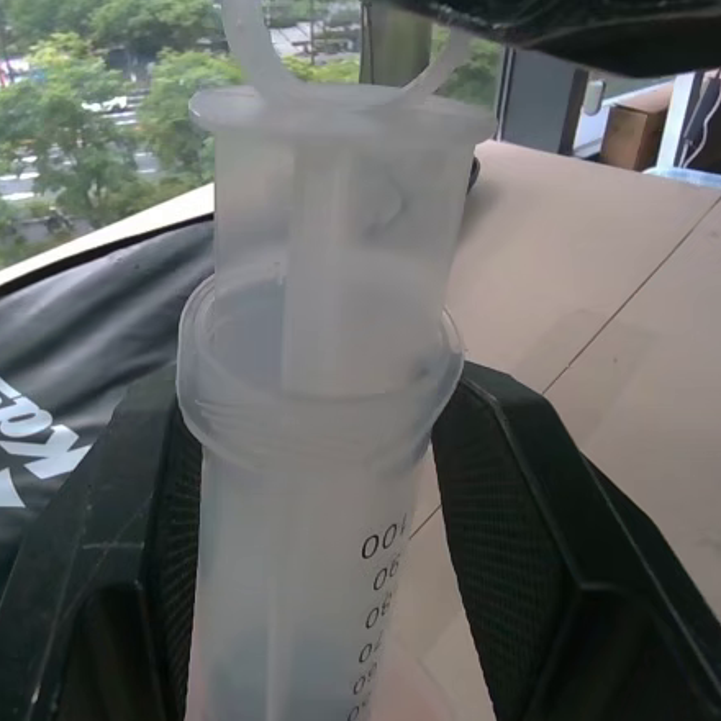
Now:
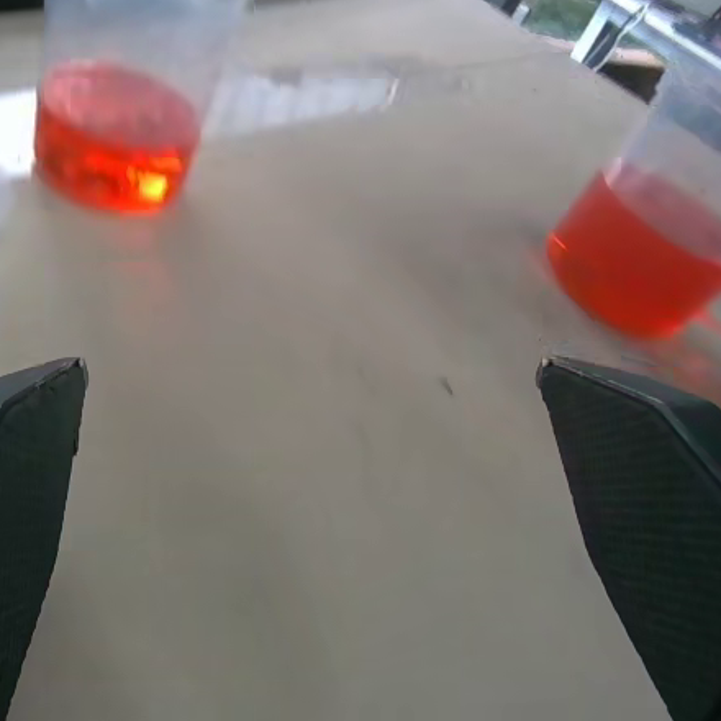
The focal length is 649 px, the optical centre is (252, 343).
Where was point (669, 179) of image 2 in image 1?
out of view
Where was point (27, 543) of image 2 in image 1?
on the gripper
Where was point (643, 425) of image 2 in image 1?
on the gripper
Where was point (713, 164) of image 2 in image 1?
out of view
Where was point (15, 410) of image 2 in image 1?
on the gripper
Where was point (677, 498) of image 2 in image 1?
on the gripper
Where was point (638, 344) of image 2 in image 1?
out of view
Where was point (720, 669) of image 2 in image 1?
on the gripper
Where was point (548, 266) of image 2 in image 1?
out of view
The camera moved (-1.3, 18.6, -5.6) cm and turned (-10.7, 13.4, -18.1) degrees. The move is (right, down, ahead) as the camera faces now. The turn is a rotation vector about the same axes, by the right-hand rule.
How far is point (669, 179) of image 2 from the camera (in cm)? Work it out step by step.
Same point in image 1: out of view, so can't triangulate
Estimated depth ~ 29.0 cm
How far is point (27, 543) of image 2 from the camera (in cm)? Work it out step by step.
Same point in image 1: it moves with the camera, so can't triangulate
Estimated depth ~ 7.5 cm
